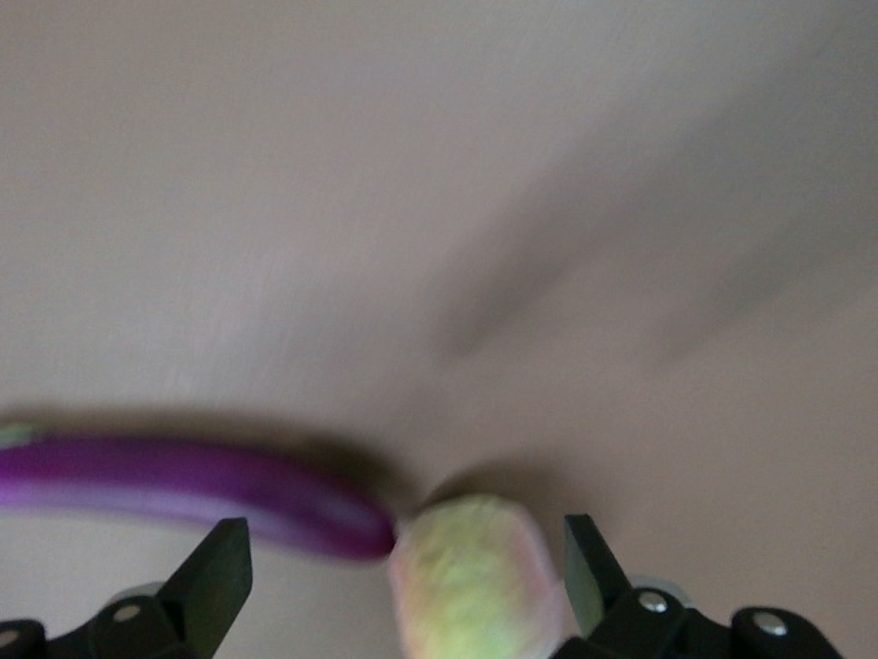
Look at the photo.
Tell me if the fingertips are on the left or right side of the peach as seen in the image. Answer: Left.
From the eggplant seen at <191, 481> to the peach seen at <472, 578>: what is the 3D move in camera-relative left/right, up/down and forward/back? Answer in m. Answer: Right 0.128 meters; down 0.024 meters; back 0.045 meters.
